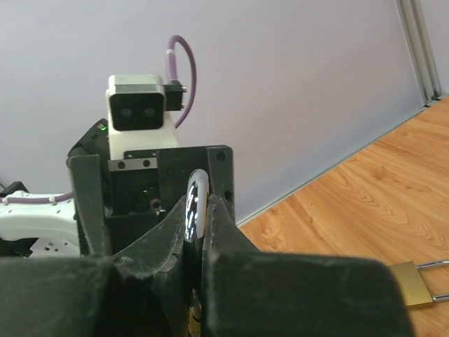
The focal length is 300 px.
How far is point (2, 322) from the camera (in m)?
0.030
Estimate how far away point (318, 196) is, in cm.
67.8
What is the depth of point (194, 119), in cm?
71.9
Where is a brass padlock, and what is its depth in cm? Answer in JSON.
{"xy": [417, 298], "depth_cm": 39.7}
